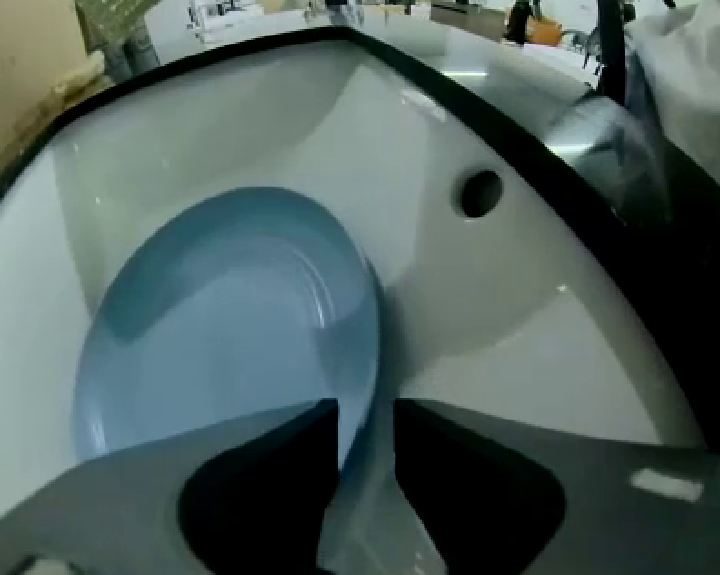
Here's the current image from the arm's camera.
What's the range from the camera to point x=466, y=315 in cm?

10.6

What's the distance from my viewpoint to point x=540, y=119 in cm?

7.2

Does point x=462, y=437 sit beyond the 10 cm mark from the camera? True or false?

false

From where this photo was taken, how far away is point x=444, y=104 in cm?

10.1

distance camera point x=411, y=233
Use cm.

13.4

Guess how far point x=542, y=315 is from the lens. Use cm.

8.4

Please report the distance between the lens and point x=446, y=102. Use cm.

9.9

